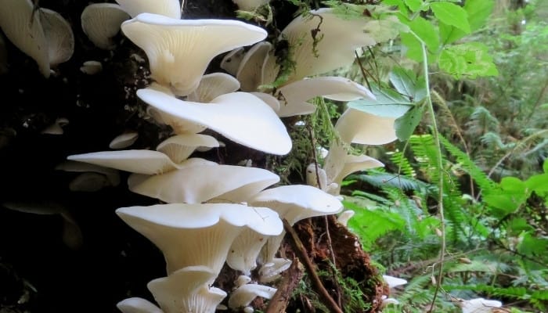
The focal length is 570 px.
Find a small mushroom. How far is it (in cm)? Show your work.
Pixel: (57, 37)
Edges: (49, 9), (63, 61)
Span in pixels = √((63 − 49)² + (61 − 9)²) = 54 px
Real span ≈ 3.8 cm
Depth = focal length × real span ÷ span in pixels = 570 × 3.8 ÷ 54 = 40.1 cm
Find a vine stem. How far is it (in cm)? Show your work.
Pixel: (439, 167)
Edges: (418, 36), (432, 311)
Span in pixels = √((432 − 418)² + (311 − 36)²) = 275 px
Real span ≈ 22.5 cm
Depth = focal length × real span ÷ span in pixels = 570 × 22.5 ÷ 275 = 46.6 cm
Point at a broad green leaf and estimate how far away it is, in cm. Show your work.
Pixel: (383, 103)
Edges: (347, 103), (412, 104)
Span in pixels = √((412 − 347)² + (104 − 103)²) = 65 px
Real span ≈ 5.2 cm
Depth = focal length × real span ÷ span in pixels = 570 × 5.2 ÷ 65 = 45.6 cm
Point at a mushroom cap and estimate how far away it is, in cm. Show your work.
Pixel: (194, 230)
Edges: (117, 214), (266, 227)
Span in pixels = √((266 − 117)² + (227 − 214)²) = 150 px
Real span ≈ 9.3 cm
Depth = focal length × real span ÷ span in pixels = 570 × 9.3 ÷ 150 = 35.3 cm
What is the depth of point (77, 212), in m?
0.430
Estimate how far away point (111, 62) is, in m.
0.419
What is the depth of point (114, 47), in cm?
41.9
